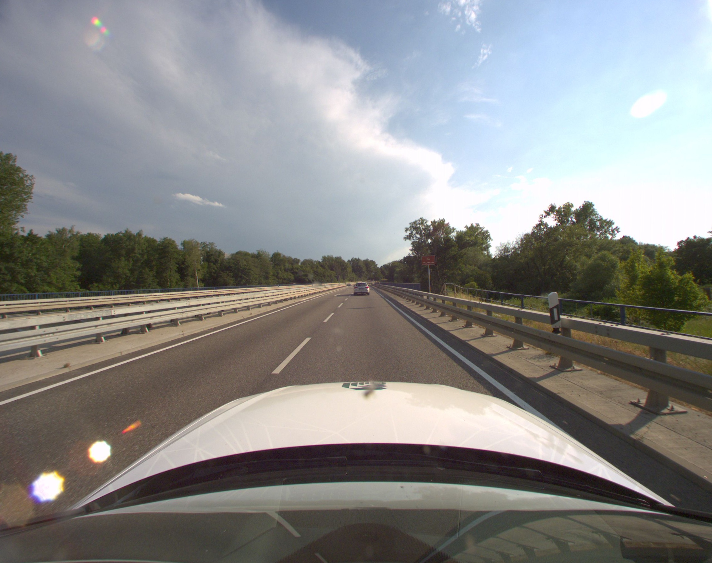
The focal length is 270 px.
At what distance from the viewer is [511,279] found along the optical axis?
69.6 metres

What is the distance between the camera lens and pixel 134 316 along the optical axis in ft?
25.5

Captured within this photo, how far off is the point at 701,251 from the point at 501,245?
4042cm

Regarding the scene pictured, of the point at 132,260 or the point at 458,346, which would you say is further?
the point at 132,260

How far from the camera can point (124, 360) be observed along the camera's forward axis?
5402 mm

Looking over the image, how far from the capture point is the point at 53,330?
5.85m

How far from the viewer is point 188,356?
5680 mm

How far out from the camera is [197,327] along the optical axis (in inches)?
352

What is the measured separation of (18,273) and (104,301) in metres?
30.7

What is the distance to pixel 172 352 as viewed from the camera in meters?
5.99

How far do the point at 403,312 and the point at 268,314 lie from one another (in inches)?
253

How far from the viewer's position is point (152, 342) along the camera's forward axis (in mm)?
6874

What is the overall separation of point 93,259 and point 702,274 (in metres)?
154

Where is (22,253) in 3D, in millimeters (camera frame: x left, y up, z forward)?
(43075, 3661, 35698)

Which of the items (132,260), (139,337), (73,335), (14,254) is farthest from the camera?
(132,260)

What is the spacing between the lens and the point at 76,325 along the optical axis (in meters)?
6.25

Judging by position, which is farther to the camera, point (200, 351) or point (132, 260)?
point (132, 260)

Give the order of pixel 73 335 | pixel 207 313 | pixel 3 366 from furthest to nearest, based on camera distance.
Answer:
pixel 207 313
pixel 73 335
pixel 3 366

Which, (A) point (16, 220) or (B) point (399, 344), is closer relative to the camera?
(B) point (399, 344)

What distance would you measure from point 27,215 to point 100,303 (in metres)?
44.1

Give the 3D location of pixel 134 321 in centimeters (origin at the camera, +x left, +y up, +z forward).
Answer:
(630, -112, 781)

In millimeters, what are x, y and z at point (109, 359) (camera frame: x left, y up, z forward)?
(4920, -1536, 5504)

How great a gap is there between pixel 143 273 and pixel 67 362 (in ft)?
286
